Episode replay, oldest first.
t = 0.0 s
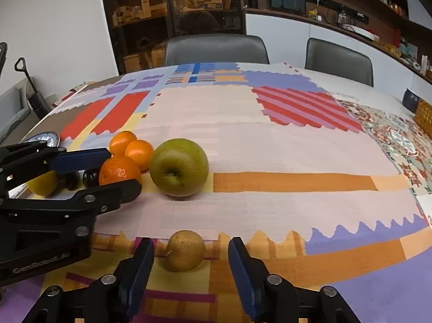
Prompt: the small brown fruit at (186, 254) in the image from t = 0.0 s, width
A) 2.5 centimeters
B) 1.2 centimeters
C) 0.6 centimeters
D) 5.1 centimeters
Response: A

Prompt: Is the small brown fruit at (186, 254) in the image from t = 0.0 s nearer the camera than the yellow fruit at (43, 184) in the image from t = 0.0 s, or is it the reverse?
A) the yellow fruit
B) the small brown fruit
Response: B

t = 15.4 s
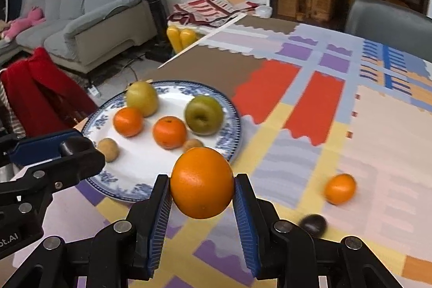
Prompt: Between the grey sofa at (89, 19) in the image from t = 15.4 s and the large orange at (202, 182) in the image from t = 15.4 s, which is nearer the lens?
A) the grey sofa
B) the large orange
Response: B

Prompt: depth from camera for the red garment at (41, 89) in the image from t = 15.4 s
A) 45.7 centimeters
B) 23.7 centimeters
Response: A

